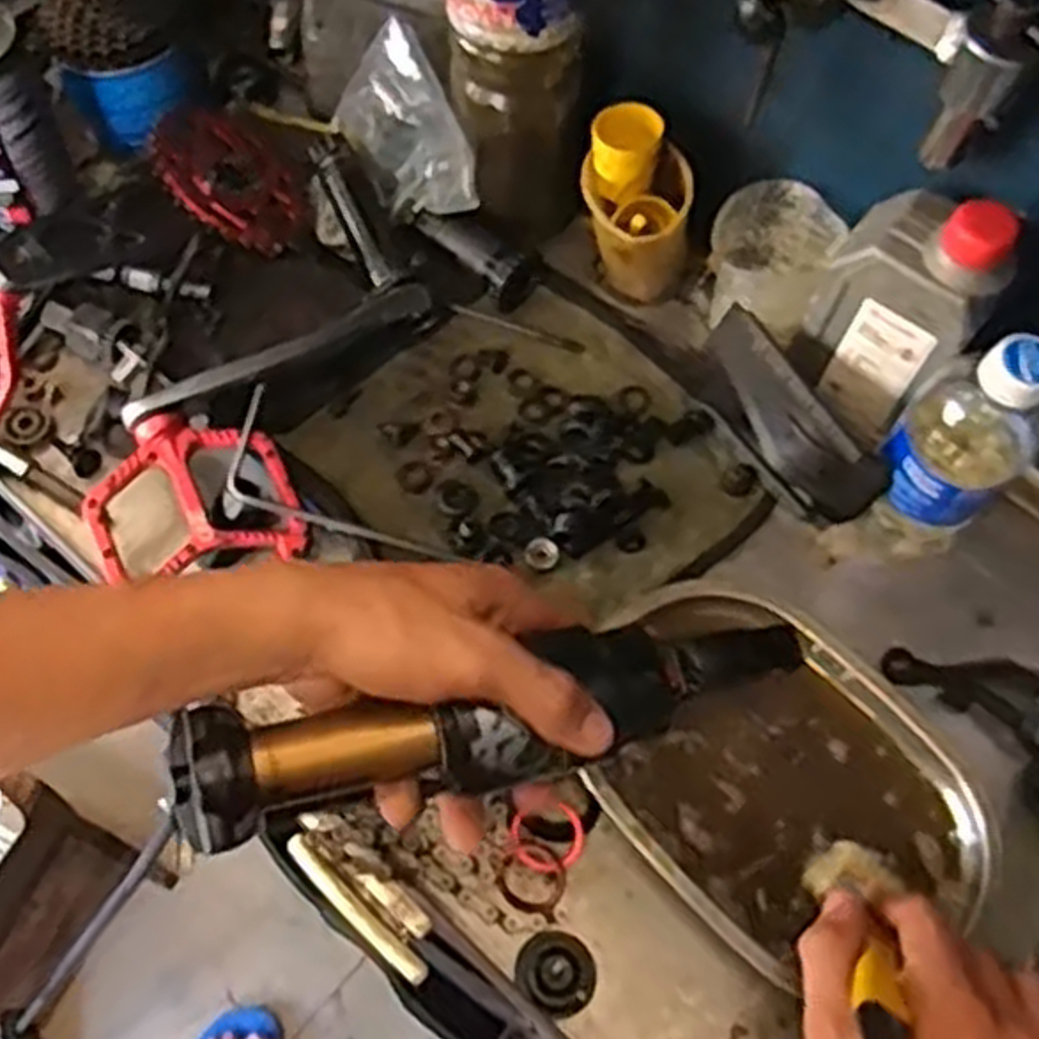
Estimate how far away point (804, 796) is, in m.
0.593
